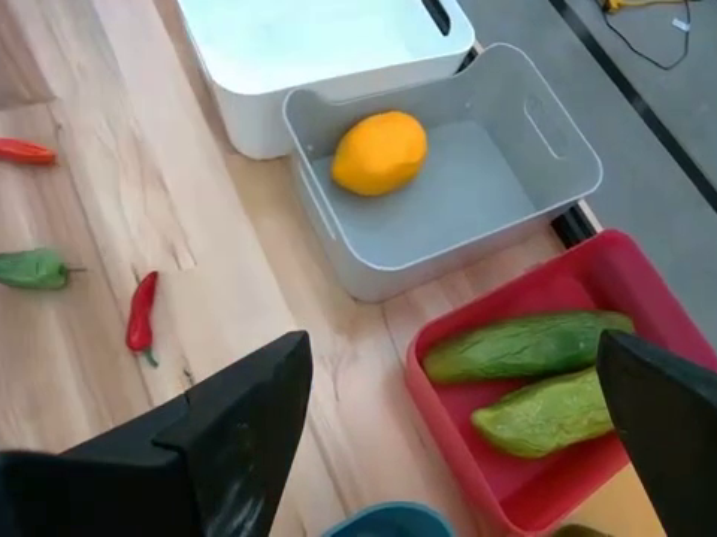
> Is point (554, 481) more distant from the camera than 22 centimetres? Yes or no?
yes
> Is point (580, 407) more distant from the camera than 70 centimetres? Yes or no?
no
> Is point (681, 48) more distant from the camera than 400 centimetres? Yes or no?
no
> Is point (64, 181) more distant from the camera than 20 centimetres? Yes or no?
yes
> Is point (635, 102) more distant from the camera than 100 centimetres? Yes or no?
yes
> Is point (139, 345) more distant from the camera than 20 centimetres? Yes or no?
yes
> Distance of point (9, 136) from the lens, in centimeters? Digits only.
36.6
